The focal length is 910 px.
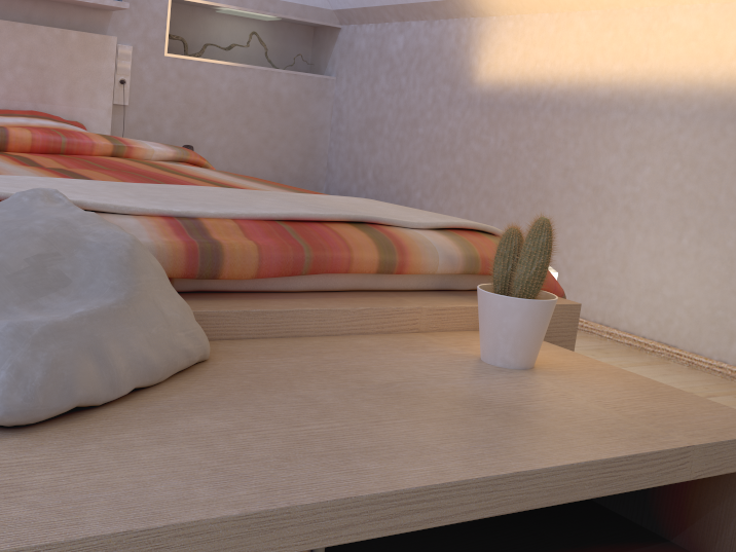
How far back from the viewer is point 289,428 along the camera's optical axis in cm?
118

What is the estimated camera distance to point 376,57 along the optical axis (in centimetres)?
479

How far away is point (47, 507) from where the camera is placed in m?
0.87

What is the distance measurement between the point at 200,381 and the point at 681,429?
0.72 metres

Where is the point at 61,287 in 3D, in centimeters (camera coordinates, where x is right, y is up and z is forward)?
(-43, -2, 126)

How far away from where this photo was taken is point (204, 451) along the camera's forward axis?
3.48 ft

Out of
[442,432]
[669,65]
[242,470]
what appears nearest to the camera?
[242,470]

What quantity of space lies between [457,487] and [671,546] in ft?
2.24

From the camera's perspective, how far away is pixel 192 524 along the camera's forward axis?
878 millimetres

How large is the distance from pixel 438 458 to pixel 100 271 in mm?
552

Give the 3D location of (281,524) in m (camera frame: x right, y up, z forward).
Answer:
(-0.09, -0.26, 0.94)

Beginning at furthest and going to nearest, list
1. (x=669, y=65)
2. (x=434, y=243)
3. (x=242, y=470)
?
(x=669, y=65)
(x=434, y=243)
(x=242, y=470)

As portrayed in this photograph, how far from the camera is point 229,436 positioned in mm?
1120

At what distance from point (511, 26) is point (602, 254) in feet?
3.65

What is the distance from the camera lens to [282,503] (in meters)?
0.95

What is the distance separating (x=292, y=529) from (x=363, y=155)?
404 cm

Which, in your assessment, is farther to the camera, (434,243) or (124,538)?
(434,243)

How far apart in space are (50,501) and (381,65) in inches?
162

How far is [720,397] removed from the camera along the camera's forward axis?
9.37 ft

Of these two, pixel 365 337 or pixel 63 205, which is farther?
pixel 365 337

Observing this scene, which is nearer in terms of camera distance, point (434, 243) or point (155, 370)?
point (155, 370)

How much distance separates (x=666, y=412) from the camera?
1.47 m

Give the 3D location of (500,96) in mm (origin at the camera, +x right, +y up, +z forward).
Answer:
(577, 788, 4028)
